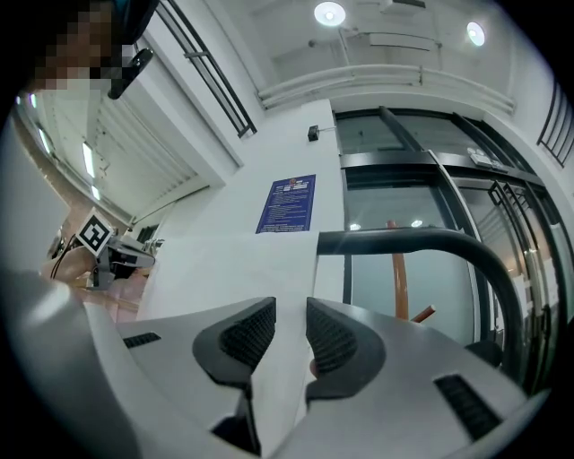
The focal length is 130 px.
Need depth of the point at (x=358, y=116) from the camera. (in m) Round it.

2.02

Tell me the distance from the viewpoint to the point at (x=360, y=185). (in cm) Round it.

114

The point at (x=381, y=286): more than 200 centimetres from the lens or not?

no

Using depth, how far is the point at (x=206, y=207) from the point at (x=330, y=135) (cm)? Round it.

130

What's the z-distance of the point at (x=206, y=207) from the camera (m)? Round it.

1.16

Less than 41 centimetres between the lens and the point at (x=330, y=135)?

no

